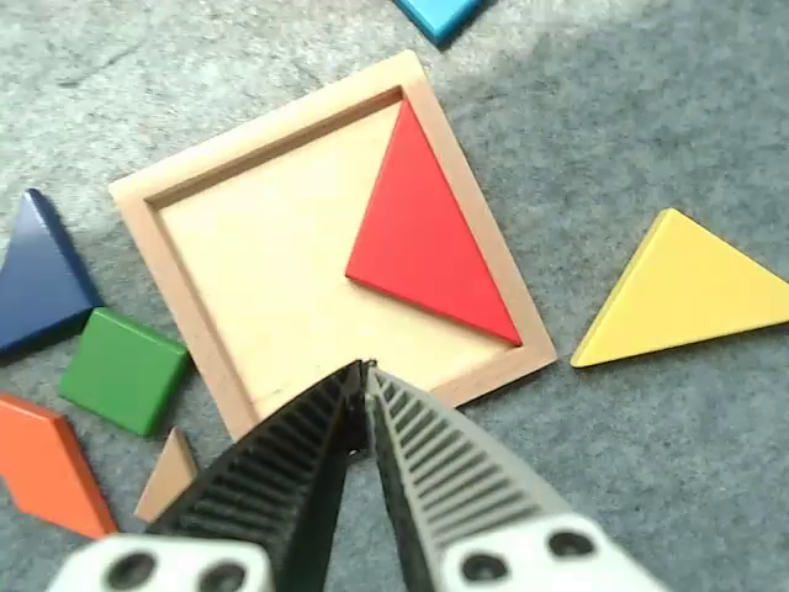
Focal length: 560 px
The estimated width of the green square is 37 millimetres.
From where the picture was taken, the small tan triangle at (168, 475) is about 200 millimetres away.
